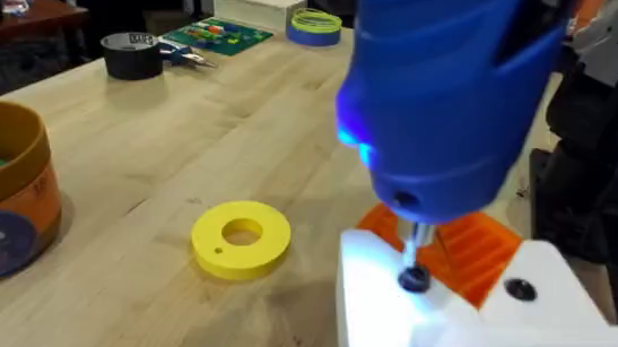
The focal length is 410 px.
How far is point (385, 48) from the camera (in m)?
0.10
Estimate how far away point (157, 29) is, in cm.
230.1
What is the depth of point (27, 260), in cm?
33.8
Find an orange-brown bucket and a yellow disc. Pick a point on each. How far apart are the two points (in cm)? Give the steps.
Orange-brown bucket: at (12, 209), depth ~ 30.4 cm
Yellow disc: at (231, 261), depth ~ 34.6 cm
Gap across the image ~ 15.9 cm
Depth gap = 34.6 - 30.4 = 4.2 cm
Distance = sqrt(gap across the image**2 + depth gap**2) = sqrt(15.9**2 + 4.2**2) = 16.4 cm
